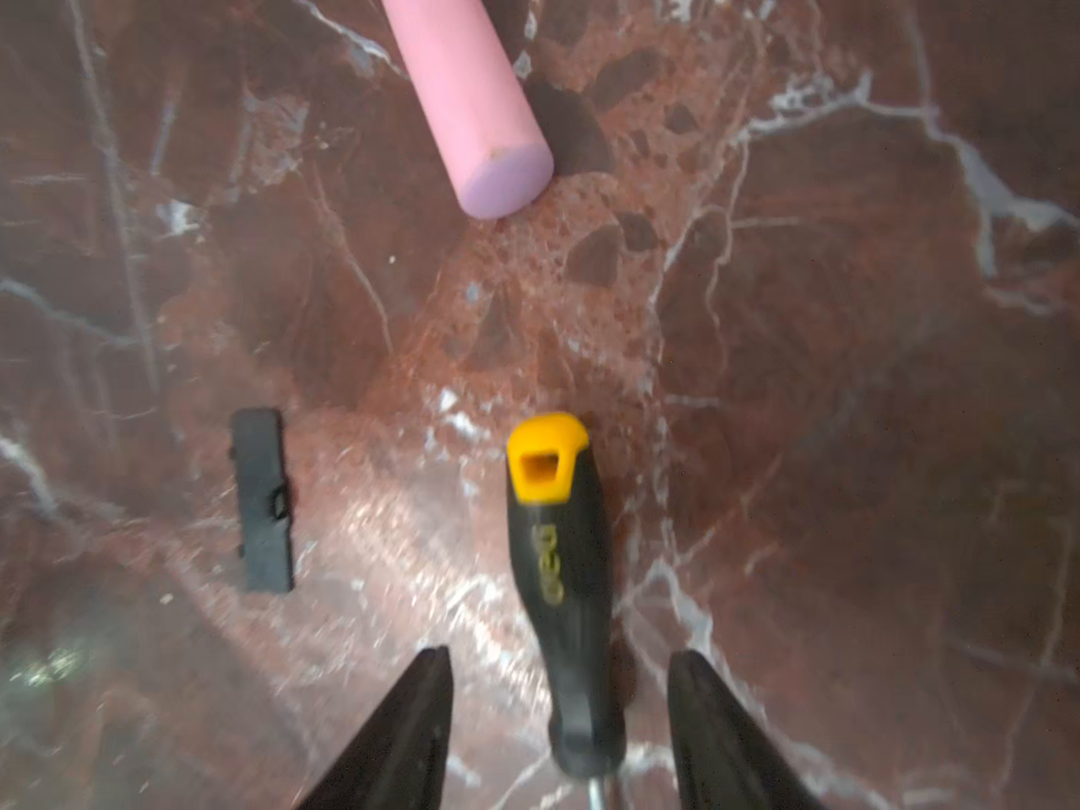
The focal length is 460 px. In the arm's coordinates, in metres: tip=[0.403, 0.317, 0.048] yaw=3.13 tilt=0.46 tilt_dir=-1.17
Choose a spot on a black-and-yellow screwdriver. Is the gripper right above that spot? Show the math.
Black-and-yellow screwdriver: pixel (557, 547)
Where the gripper would land: (570, 632)
Offset right in the image: about -0.003 m
Offset up in the image: about 0.020 m
Image right, in the arm's axes = (cos(yaw), sin(yaw)) = (cos(3.13), sin(3.13)) = (-1.000, 0.012)
Image up, in the arm's axes = (-sin(yaw), cos(yaw)) = (-0.012, -1.000)
Move = offset right * image right + offset up * image up = -0.003 * (-1.000, 0.012) + 0.020 * (-0.012, -1.000) = (0.003, -0.020) m
New position = tip + move = (0.403, 0.317) + (0.003, -0.020) = (0.406, 0.297) m
Distance to move = sqrt(0.003^2 + (-0.020)^2) = 0.02022 m
Lined up (within 0.02 m)? 0.02022 >= 0.02, so no
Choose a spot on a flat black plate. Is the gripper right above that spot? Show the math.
Flat black plate: pixel (261, 502)
Where the gripper would land: (570, 632)
Offset right in the image: about -0.108 m
Offset up in the image: about 0.018 m
Image right, in the arm's axes = (cos(yaw), sin(yaw)) = (cos(3.13), sin(3.13)) = (-1.000, 0.012)
Image up, in the arm's axes = (-sin(yaw), cos(yaw)) = (-0.012, -1.000)
Move = offset right * image right + offset up * image up = -0.108 * (-1.000, 0.012) + 0.018 * (-0.012, -1.000) = (0.108, -0.019) m
New position = tip + move = (0.403, 0.317) + (0.108, -0.019) = (0.511, 0.298) m
Distance to move = sqrt(0.108^2 + (-0.019)^2) = 0.110 m
Lined up (within 0.02 m)? 0.110 >= 0.02, so no
